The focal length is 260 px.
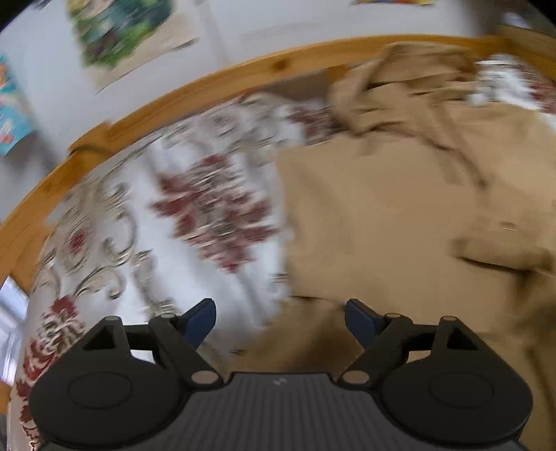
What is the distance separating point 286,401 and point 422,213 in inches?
10.17

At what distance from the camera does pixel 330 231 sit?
270 mm

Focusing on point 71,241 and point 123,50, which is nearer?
point 71,241

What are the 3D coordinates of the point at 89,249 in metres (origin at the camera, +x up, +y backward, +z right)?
(-0.012, -0.244, -0.226)

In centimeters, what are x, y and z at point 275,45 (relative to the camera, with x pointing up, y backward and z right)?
(41.0, -43.3, -1.1)

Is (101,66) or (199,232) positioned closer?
(199,232)

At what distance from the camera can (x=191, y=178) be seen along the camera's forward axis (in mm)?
323

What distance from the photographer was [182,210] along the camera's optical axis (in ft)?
0.905

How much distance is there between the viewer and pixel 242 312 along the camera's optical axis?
229 mm

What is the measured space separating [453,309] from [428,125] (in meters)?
0.288

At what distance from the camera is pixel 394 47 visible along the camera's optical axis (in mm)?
305

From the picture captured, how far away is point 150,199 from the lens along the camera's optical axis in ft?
0.914

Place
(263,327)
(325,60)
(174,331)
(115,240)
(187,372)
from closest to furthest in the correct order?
1. (187,372)
2. (174,331)
3. (263,327)
4. (115,240)
5. (325,60)

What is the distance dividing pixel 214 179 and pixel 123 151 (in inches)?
7.21

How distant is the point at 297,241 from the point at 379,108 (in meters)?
0.263

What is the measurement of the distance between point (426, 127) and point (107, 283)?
473 mm

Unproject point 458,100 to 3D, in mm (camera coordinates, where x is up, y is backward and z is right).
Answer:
(249, -330, 318)

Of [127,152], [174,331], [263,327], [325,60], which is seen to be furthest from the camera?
[325,60]

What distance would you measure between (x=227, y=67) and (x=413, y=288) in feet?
1.578

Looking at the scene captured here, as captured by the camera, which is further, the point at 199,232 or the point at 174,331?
the point at 199,232

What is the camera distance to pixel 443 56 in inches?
12.62

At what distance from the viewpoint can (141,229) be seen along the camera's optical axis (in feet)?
0.846

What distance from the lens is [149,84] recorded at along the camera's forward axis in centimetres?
43.9
